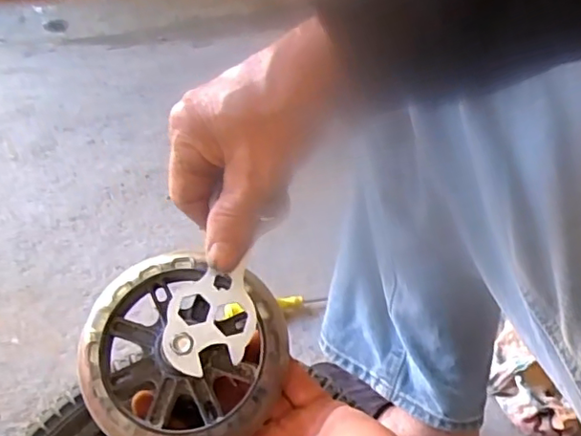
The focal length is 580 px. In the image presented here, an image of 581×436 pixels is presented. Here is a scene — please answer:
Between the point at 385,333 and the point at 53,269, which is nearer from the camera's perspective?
the point at 385,333

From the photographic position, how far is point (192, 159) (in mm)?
295

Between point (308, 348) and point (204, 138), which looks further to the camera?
point (308, 348)

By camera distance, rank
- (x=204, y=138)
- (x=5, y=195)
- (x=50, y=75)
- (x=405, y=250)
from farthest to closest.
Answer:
(x=50, y=75), (x=5, y=195), (x=405, y=250), (x=204, y=138)

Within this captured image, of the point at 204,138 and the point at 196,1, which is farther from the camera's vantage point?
the point at 196,1

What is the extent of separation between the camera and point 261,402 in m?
0.290

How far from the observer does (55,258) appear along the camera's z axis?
0.882m

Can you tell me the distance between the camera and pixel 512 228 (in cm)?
37.6

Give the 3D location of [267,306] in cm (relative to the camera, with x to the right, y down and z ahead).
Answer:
(-1.3, 4.7, 30.9)

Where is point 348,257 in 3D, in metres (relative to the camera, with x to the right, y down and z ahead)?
(0.056, 0.038, 0.560)

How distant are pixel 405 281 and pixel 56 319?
52.3 cm

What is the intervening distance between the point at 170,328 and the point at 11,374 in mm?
532

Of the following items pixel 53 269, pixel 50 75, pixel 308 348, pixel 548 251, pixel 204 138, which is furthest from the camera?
pixel 50 75

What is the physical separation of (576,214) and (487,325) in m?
0.176

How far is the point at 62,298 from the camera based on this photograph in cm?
82.3

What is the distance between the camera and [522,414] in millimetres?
663

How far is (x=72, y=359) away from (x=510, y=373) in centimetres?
54.9

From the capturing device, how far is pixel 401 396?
55.0cm

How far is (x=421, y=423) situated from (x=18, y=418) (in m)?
0.461

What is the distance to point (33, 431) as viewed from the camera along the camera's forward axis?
0.431 meters

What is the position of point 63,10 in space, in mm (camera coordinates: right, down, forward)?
(-675, -618, 1718)

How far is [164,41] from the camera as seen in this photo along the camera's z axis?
171.0 cm

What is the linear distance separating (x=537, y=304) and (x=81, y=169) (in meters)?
0.881
